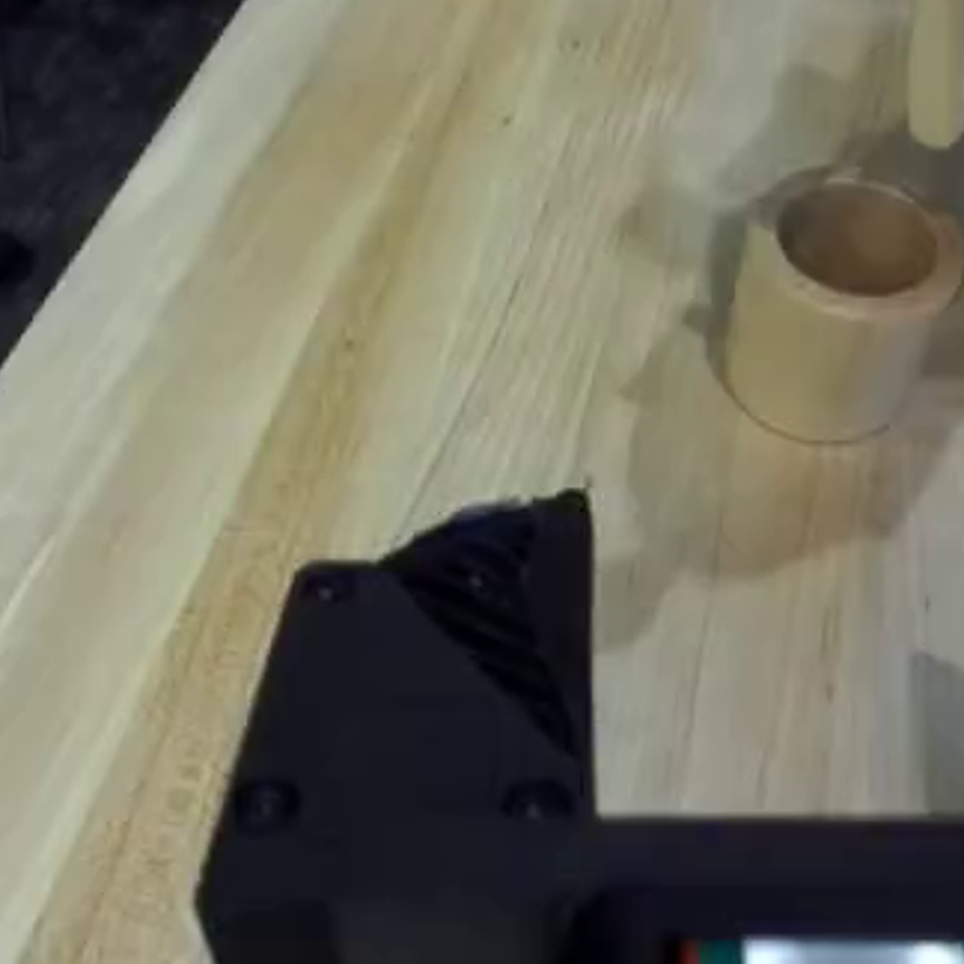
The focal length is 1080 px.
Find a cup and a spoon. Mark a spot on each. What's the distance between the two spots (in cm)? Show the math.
Cup: at (840, 301), depth: about 28.0 cm
Spoon: at (935, 28), depth: about 22.9 cm
Difference in the image plane: about 5.2 cm
Depth difference = 28.0 - 22.9 = 5.1 cm
Distance = sqrt(difference in the image plane^2 + depth difference^2) = sqrt(5.2^2 + 5.1^2) = 7.3 cm
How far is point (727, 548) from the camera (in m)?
0.301
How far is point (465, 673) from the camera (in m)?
0.120
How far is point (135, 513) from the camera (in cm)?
30.3
